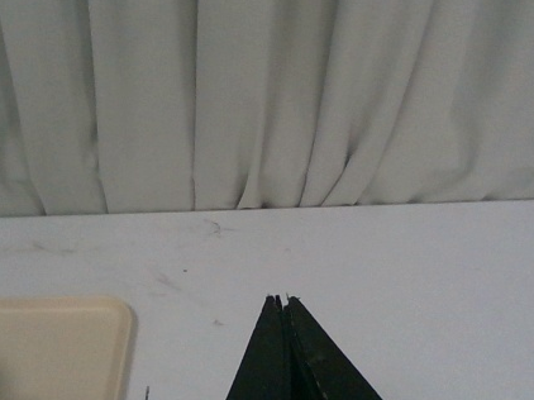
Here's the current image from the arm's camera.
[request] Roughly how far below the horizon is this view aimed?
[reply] 33 degrees
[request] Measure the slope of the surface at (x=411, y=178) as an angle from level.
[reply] 75 degrees
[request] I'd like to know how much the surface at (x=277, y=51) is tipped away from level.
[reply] 87 degrees
